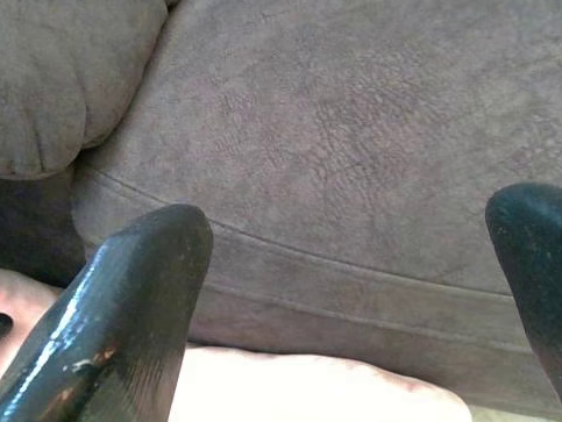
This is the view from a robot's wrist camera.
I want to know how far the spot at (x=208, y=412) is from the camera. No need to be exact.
Somewhere near 12 inches.

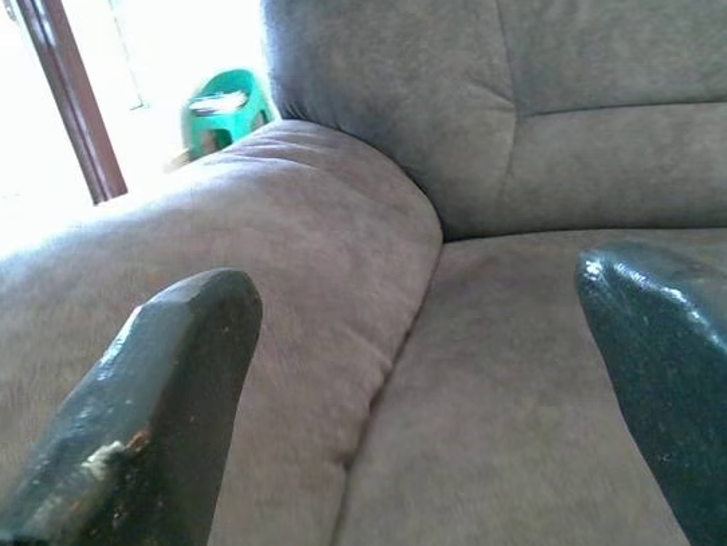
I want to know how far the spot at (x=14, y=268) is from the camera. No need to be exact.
Somewhere near 11 inches.

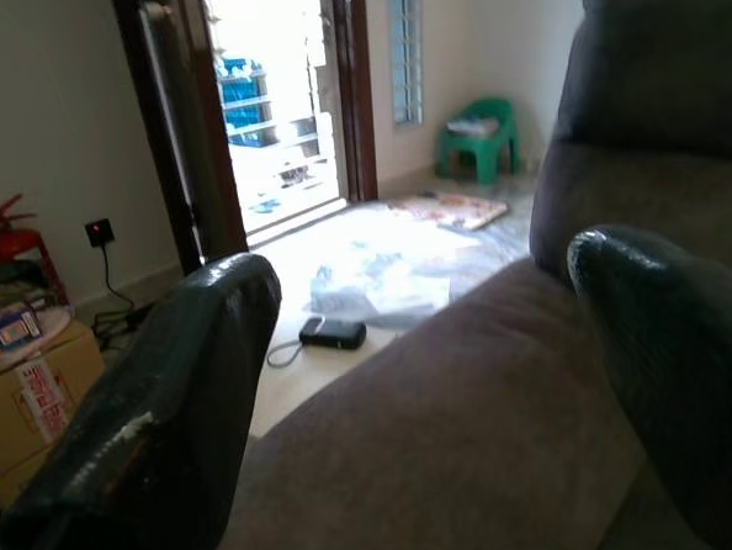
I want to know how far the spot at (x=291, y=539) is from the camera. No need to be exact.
Somewhere near 14 inches.

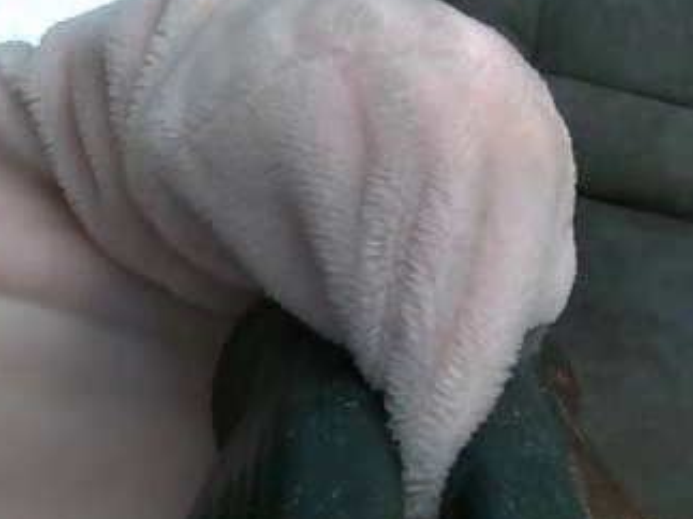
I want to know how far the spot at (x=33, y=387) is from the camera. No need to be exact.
Somewhere near 4 inches.

